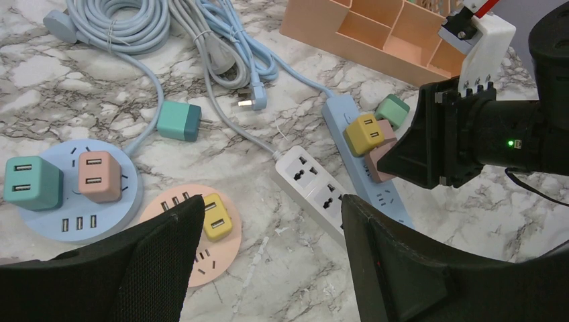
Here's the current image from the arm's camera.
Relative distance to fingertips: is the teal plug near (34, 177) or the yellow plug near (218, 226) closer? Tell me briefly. That would be the yellow plug.
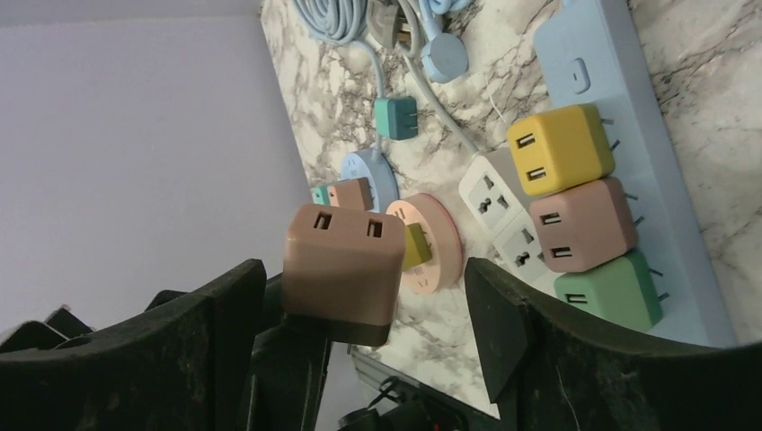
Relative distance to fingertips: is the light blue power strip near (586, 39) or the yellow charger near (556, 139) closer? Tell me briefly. That would be the yellow charger.
